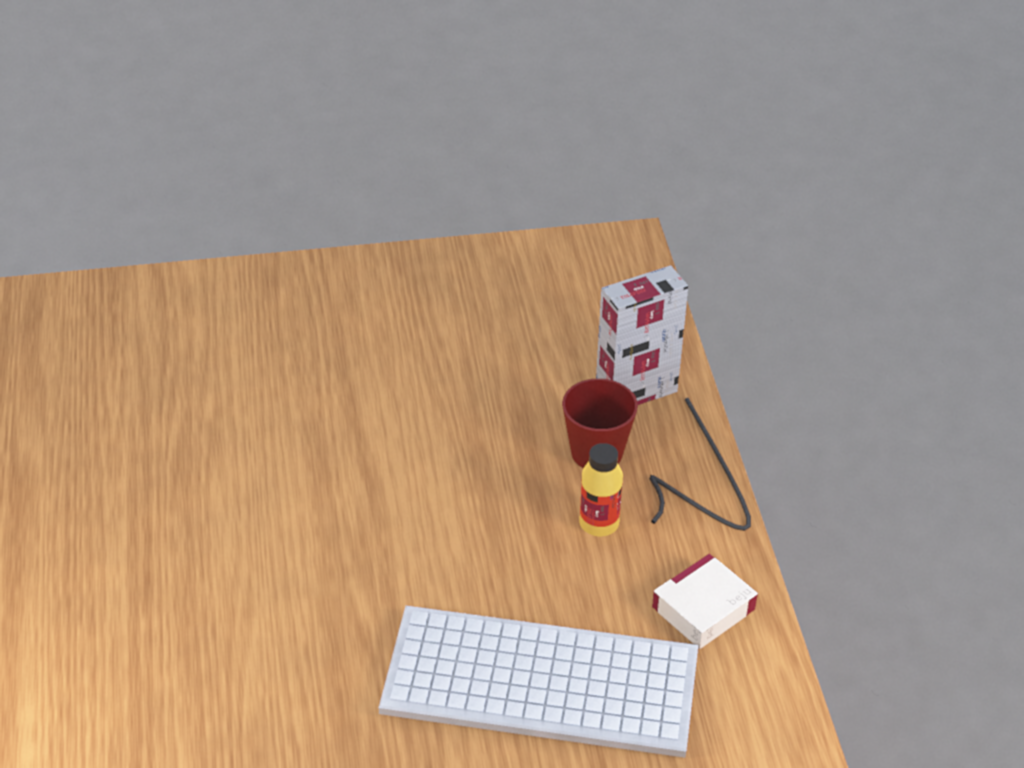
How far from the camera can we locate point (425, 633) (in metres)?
1.84

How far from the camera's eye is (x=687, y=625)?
1.85 metres

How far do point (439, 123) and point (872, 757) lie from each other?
1.67m

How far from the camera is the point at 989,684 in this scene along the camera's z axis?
270.7cm

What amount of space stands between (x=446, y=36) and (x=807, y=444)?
1383 mm

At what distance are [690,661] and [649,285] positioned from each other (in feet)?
1.41

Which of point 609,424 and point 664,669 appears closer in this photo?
point 664,669

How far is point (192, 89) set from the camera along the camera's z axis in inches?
149.24

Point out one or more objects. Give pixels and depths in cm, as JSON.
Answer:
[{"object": "box", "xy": [704, 600], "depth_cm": 186.1}]

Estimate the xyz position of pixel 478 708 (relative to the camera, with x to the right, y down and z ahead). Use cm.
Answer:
(-3.3, 31.6, 177.4)

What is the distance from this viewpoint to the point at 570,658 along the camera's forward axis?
5.969ft

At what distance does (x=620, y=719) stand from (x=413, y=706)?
0.20 metres

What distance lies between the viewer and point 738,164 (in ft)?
11.89

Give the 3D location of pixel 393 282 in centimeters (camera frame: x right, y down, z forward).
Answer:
(-14.7, -12.6, 225.8)

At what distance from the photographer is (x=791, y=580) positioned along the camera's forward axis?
2.85 m

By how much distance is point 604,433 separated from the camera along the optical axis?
1.97 m

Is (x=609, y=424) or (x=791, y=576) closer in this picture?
(x=609, y=424)

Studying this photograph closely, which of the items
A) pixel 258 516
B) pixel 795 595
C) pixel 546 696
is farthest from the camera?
pixel 795 595
